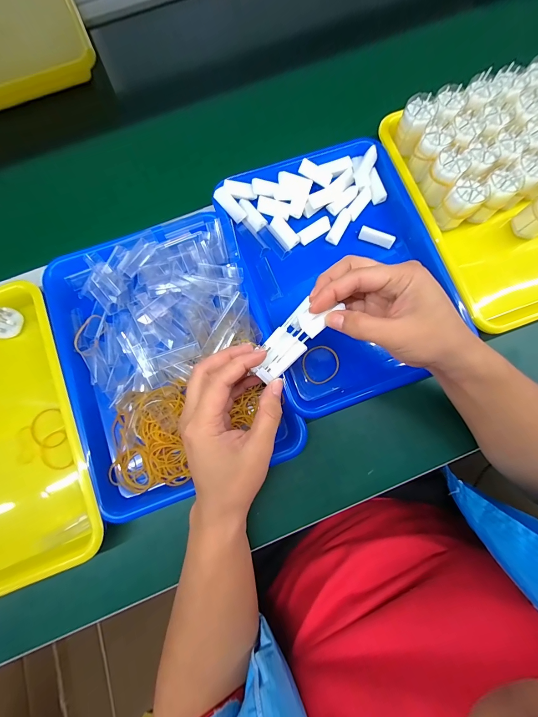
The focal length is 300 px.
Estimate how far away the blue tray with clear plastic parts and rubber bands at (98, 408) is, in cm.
37.1
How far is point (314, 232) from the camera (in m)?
0.41
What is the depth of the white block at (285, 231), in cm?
40.8
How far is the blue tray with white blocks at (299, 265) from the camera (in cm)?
40.0
